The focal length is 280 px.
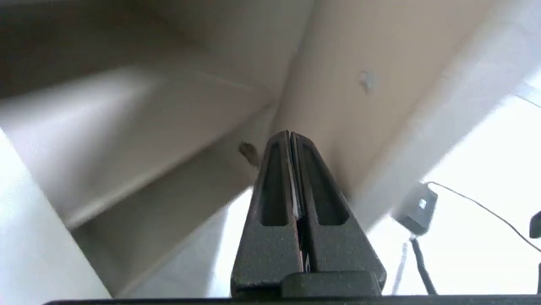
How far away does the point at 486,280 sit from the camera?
0.715m

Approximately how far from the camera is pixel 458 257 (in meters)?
0.736

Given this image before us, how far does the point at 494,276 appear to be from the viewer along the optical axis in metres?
0.728

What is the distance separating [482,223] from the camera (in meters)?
0.831

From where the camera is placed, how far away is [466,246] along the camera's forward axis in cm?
76.5

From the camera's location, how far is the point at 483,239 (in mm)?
795

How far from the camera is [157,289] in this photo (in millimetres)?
568

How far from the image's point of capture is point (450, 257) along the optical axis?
730 millimetres
